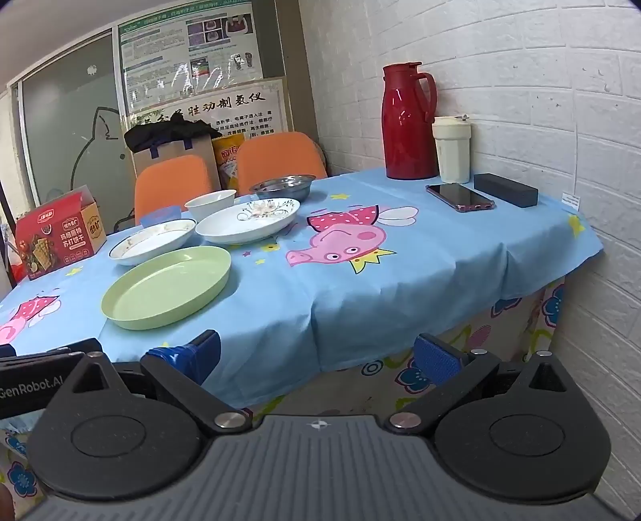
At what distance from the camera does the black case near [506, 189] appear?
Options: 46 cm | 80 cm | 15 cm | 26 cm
46 cm
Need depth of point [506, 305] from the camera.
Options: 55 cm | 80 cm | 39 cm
39 cm
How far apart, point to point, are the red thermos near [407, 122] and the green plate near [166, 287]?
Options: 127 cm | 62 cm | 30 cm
62 cm
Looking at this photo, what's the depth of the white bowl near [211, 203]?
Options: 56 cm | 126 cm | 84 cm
56 cm
